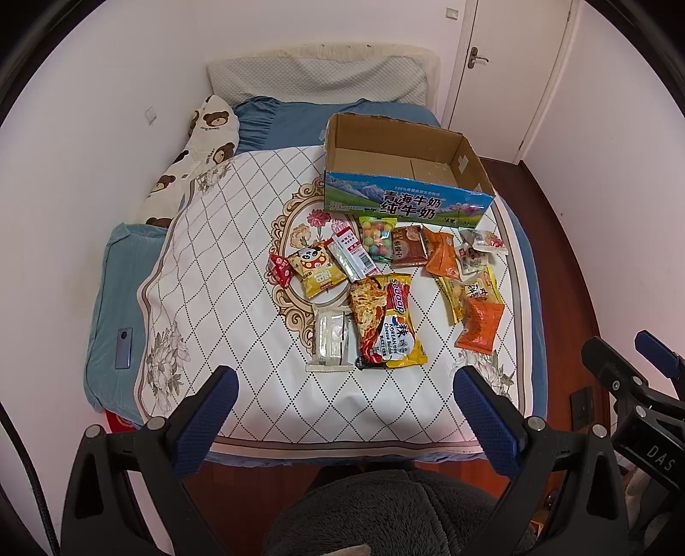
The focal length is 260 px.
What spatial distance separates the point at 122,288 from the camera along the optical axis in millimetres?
732

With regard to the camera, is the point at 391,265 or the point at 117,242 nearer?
the point at 391,265

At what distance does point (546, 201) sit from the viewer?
1.639 m

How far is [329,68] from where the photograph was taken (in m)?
1.184

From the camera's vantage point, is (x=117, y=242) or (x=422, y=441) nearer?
(x=422, y=441)

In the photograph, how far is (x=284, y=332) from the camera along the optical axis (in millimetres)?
462

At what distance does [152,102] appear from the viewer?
750mm

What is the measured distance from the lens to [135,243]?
2.492 ft

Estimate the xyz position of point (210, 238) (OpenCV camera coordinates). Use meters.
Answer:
(-0.280, -0.110, 0.507)

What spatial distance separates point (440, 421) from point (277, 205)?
530mm

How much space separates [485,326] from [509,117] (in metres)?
2.095

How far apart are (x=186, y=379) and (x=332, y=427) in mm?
284

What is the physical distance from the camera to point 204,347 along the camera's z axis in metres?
0.434

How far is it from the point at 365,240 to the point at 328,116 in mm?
1224

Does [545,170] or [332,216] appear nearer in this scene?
[332,216]

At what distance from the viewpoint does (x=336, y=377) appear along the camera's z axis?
1.452 feet

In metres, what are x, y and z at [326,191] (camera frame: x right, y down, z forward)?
(-0.025, -0.171, 0.433)

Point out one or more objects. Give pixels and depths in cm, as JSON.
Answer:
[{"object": "box", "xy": [407, 171], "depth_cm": 58.3}, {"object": "bed", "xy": [240, 257], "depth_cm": 49.0}]
